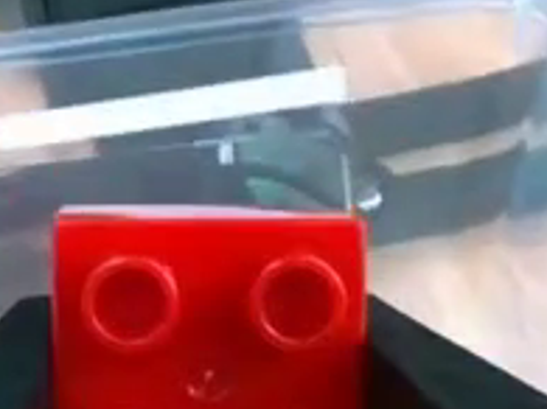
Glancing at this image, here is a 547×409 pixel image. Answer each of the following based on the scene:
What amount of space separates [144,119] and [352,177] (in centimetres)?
7.0

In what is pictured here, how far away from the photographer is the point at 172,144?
28.1cm

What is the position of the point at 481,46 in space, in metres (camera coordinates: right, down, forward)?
(0.057, -0.045, 0.270)

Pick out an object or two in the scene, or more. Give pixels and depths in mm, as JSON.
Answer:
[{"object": "red block", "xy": [208, 362], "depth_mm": 92}]

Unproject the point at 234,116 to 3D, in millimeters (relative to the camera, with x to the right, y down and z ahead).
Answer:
(-13, -27, 278)

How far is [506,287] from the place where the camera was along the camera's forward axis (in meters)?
0.385

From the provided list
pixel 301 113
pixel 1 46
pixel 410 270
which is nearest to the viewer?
pixel 1 46

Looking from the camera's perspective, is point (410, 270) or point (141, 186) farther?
point (410, 270)

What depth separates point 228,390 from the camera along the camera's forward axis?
9.2 centimetres

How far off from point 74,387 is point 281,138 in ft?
0.658

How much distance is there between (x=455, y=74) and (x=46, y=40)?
0.120m

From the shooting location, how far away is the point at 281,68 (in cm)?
27.0

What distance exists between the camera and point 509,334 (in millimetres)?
368

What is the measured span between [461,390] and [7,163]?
0.224 m

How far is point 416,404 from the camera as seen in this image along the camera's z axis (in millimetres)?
83

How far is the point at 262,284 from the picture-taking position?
91 mm

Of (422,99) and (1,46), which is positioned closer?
(1,46)

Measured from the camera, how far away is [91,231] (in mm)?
89
